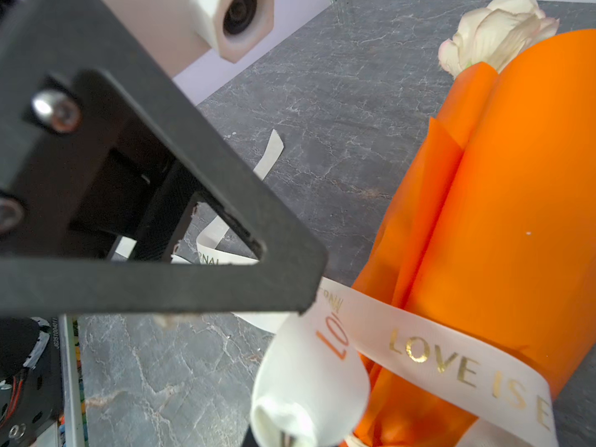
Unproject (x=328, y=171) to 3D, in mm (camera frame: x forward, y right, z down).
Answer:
(333, 35, -57)

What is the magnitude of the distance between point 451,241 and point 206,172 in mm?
127

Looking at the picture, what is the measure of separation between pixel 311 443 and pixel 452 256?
10.9cm

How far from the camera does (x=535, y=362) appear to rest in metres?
0.123

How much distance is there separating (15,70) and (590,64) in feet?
0.711

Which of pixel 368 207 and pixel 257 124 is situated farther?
pixel 257 124

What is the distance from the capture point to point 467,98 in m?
0.206

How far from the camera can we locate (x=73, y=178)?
60mm

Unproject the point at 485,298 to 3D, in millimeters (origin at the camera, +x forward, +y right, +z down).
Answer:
(128, 83, 31)

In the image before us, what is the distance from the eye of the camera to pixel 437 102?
1.117 ft

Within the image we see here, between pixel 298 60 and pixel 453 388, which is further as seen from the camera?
pixel 298 60

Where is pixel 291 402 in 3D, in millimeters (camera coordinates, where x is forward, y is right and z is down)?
(59, -1, 35)

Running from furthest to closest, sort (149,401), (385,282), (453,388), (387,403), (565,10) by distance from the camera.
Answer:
(565,10)
(149,401)
(385,282)
(387,403)
(453,388)

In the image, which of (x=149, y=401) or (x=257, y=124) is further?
(x=257, y=124)

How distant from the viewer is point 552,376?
0.125 meters

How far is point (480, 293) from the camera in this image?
0.129 m

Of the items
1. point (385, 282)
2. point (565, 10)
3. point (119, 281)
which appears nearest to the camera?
point (119, 281)

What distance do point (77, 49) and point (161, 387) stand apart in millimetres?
272

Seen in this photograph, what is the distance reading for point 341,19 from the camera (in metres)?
0.551

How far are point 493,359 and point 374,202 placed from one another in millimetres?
190

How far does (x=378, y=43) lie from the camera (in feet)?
1.498

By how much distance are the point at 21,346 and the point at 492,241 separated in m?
0.426

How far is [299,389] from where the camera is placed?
60mm
